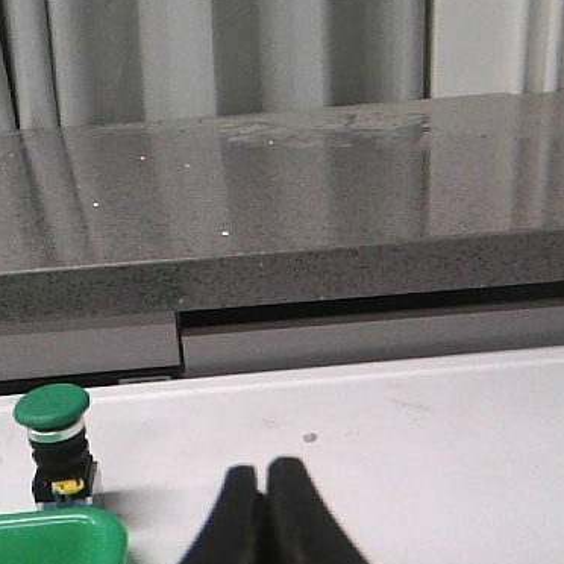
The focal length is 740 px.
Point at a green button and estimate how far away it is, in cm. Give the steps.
Pixel: (55, 407)
Edge pixels: (14, 407), (87, 407)
Apparent span = 87 − 14 = 73 px
Physical span ≈ 3.7 cm
Distance = focal length × physical span ÷ apparent span = 740 × 3.7 ÷ 73 = 37.5 cm
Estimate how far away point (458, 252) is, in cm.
52.4
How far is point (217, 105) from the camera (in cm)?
112.0
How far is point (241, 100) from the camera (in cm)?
115.5
